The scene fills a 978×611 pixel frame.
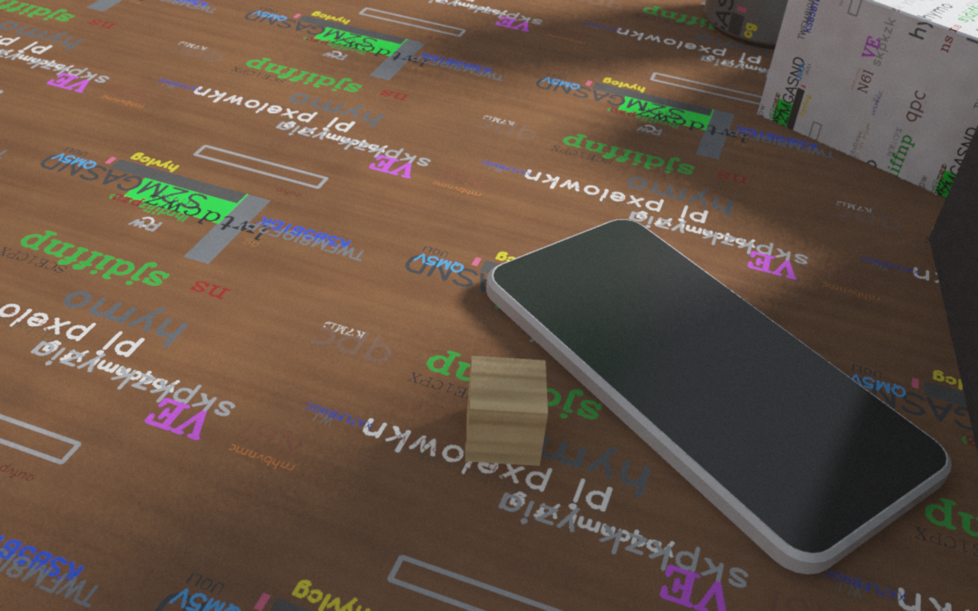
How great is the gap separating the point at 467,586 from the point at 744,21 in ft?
1.197

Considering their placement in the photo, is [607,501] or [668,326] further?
[668,326]

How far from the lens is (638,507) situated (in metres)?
0.286

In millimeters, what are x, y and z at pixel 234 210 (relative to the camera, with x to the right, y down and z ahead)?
(-96, -36, 382)

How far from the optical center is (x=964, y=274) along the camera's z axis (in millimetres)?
354

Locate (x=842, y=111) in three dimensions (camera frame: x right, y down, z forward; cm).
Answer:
(15.4, -8.5, 44.0)

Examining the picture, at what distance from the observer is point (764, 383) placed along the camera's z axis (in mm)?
317

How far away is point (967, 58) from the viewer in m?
0.394

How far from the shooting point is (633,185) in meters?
0.416

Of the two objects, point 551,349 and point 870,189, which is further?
point 870,189

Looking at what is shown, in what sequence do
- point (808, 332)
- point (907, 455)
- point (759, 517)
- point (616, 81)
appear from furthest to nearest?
point (616, 81), point (808, 332), point (907, 455), point (759, 517)

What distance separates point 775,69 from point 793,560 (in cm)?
25.8

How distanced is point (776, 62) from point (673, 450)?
0.756 feet

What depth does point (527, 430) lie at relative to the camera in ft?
0.937

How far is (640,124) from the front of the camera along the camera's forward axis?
45.6 centimetres

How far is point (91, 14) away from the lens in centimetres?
50.1

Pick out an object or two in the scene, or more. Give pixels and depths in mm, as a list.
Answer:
- cube (506, 411): 281 mm

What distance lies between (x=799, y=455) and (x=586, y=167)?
172mm
